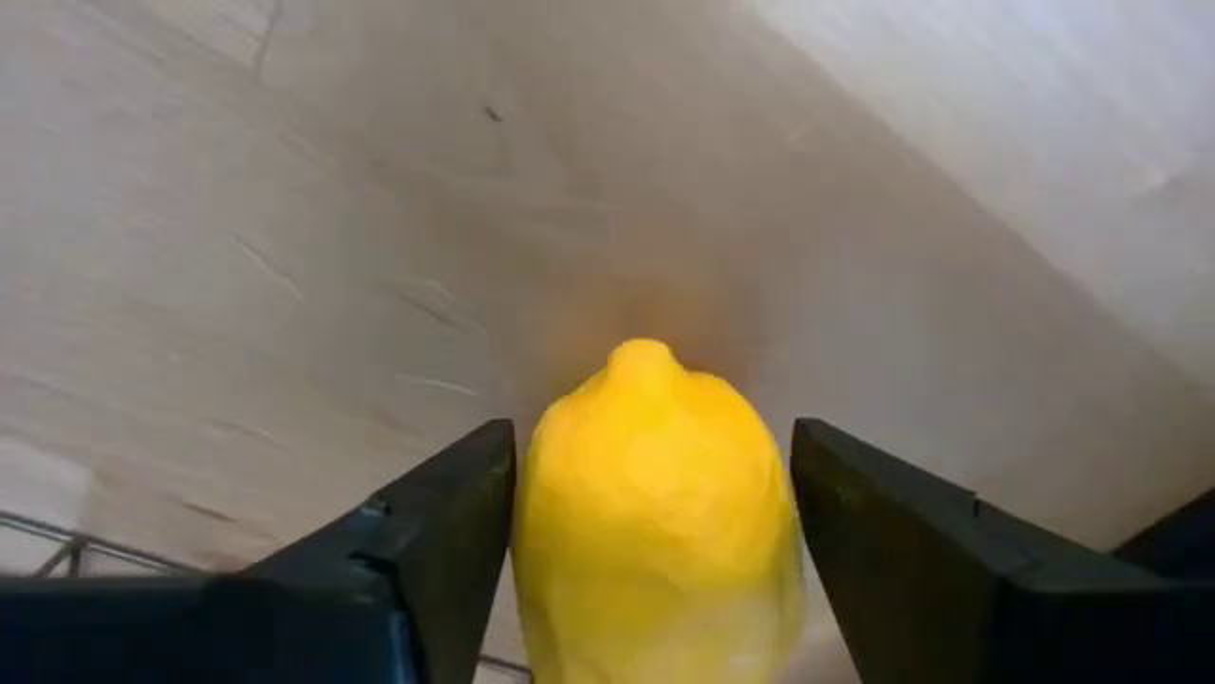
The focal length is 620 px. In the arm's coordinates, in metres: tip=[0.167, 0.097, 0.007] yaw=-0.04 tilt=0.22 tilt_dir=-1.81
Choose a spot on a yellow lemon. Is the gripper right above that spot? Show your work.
Yellow lemon: at (655, 553)
Spot straight below the gripper: (666, 446)
Gap right in the image ~ -0.002 m
Gap up in the image ~ 0.007 m, ignoring height (the point only appears below the landing spot because of the viewpoint)
Image right, in the arm's axes = (cos(yaw), sin(yaw)) = (cos(-0.04), sin(-0.04)) = (0.999, -0.040)
Image up, in the arm's axes = (-sin(yaw), cos(yaw)) = (0.040, 0.999)
Move = gap right * image right + gap up * image up = -0.002 * (0.999, -0.040) + 0.007 * (0.040, 0.999) = (-0.002, 0.007) m
Target = tip + move = (0.167, 0.097) + (-0.002, 0.007) = (0.165, 0.104) m
Distance to move = sqrt((-0.002)**2 + 0.007**2) = 0.007 m
Lined up (within 0.02 m)? 0.007 < 0.02, so yes
